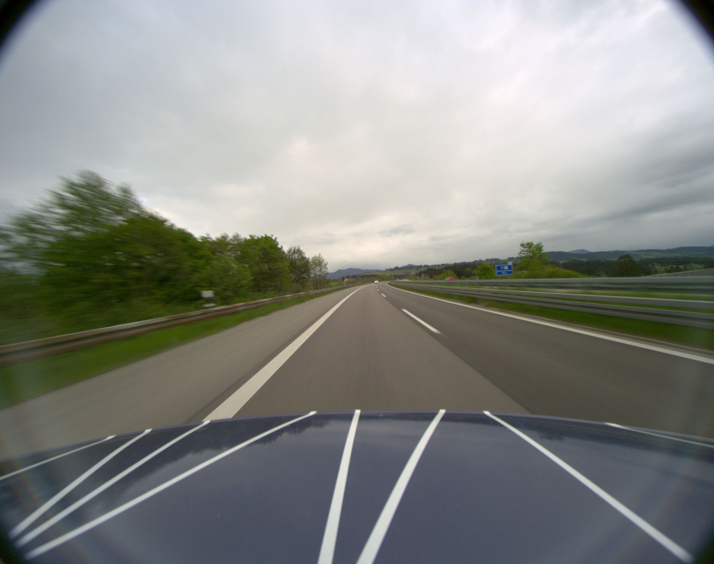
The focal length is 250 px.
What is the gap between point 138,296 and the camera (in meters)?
14.7

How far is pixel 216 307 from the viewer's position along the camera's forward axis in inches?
718

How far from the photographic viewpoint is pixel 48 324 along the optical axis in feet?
35.8

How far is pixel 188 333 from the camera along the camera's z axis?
772 centimetres

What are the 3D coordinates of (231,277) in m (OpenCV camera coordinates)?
(-11.40, -0.65, 22.47)

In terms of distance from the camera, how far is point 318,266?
59913 mm

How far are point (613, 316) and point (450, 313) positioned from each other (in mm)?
5980

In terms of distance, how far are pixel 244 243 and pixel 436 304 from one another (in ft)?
66.4

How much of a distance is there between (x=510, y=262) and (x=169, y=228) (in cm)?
5564

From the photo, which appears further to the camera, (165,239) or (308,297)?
(308,297)

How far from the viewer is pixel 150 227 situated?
545 inches

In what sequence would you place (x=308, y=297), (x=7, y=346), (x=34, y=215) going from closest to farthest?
(x=7, y=346)
(x=34, y=215)
(x=308, y=297)

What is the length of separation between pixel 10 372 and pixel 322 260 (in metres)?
60.2

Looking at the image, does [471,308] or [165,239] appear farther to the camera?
[165,239]

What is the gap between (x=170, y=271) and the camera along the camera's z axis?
19.3 m

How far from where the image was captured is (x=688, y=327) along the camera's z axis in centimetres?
535

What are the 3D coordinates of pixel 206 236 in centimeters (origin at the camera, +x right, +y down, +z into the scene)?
(-1421, -453, 2347)

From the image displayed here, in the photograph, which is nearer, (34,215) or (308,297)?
(34,215)

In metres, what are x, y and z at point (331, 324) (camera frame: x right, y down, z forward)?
(-1.05, 1.57, 9.83)

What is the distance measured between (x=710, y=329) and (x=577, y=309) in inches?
119

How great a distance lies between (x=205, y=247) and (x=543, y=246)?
63159 mm

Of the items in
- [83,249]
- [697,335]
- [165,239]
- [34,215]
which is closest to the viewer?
[697,335]

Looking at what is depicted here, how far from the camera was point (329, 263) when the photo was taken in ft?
208
